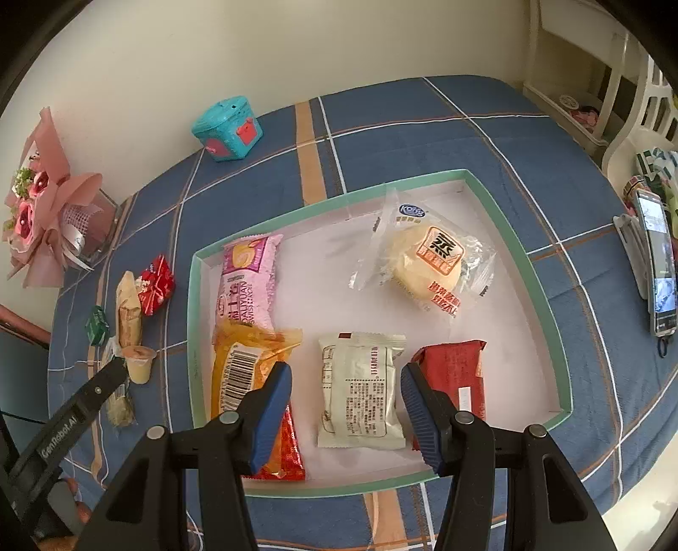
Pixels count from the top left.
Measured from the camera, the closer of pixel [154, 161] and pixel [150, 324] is pixel [150, 324].
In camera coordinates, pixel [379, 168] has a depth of 0.259 metres.
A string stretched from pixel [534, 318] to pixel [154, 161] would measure 0.654 metres.
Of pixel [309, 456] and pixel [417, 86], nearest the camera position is pixel [309, 456].
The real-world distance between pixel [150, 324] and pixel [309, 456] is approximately 0.250 metres.
